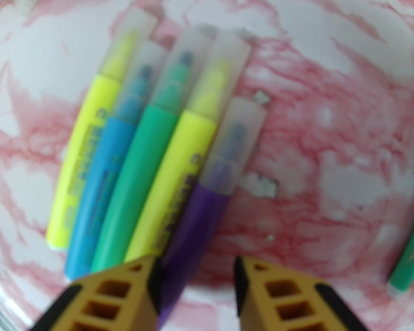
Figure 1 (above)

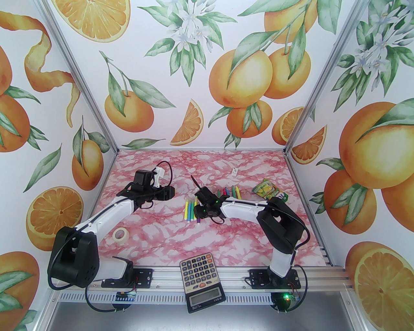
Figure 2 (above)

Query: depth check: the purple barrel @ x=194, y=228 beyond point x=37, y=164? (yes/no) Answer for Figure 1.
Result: No
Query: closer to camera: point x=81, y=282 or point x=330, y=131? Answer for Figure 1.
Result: point x=81, y=282
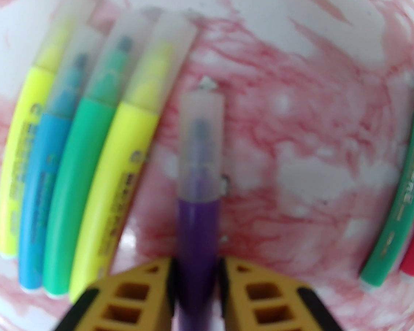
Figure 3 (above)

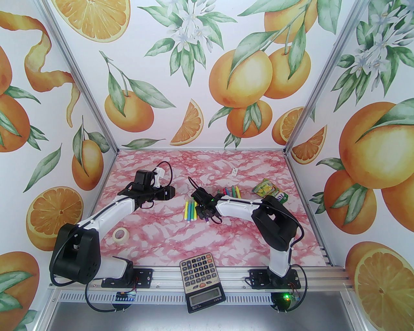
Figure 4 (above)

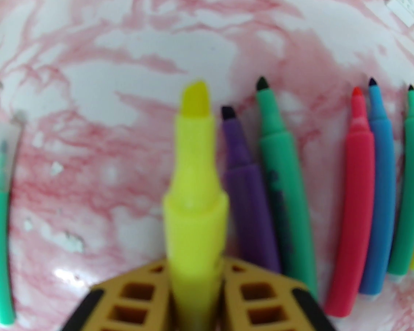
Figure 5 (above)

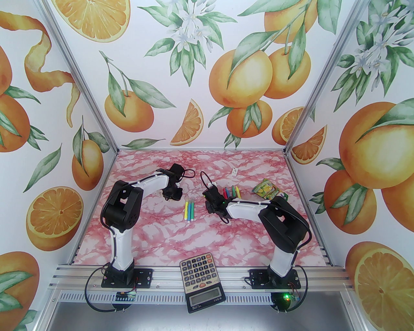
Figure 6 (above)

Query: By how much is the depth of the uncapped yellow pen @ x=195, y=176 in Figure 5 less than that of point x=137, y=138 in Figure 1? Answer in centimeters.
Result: 3.7
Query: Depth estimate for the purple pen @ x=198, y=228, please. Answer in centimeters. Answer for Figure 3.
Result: 8.0
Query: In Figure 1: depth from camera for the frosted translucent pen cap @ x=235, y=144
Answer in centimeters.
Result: 9.1
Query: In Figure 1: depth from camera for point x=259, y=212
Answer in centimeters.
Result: 10.1
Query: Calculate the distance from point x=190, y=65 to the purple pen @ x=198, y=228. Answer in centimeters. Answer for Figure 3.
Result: 5.9
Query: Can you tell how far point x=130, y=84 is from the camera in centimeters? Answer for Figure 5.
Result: 10.4
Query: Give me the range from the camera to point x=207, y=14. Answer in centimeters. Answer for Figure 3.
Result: 8.3
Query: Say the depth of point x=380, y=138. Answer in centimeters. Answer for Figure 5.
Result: 9.6
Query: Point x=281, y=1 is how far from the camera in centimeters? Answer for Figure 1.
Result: 9.1
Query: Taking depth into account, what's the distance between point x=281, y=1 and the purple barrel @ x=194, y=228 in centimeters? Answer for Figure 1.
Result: 10.9
